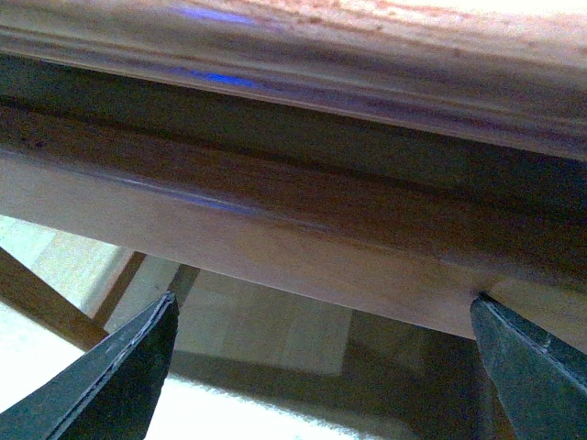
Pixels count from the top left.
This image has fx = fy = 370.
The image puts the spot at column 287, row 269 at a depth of 4in.
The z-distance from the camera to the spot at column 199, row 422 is 24in.
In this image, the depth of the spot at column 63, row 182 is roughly 4in.
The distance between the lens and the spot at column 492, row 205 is 4in.
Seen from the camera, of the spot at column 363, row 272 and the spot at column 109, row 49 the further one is the spot at column 363, row 272.
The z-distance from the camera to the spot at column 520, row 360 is 3in.
